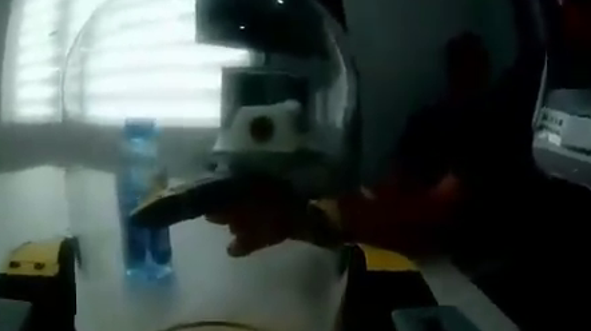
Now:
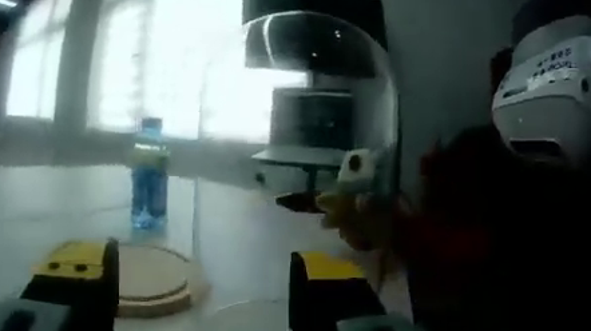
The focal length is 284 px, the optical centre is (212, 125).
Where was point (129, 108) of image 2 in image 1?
[47, 95]
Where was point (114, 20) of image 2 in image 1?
out of view
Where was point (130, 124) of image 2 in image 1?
[49, 113]
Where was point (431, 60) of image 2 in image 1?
[385, 42]
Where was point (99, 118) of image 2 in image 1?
[15, 108]
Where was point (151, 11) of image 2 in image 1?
out of view
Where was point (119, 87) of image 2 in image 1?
[35, 71]
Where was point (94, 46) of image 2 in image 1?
[7, 25]
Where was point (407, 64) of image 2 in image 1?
[361, 44]
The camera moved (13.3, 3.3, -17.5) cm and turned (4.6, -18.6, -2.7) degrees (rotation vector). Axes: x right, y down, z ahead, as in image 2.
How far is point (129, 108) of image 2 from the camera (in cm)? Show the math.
Same point in image 1: (47, 95)
Lens distortion: too large to triangulate
Estimated depth: about 206.5 cm
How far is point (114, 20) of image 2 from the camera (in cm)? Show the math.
Same point in image 1: out of view, so can't triangulate
Estimated depth: about 227.9 cm
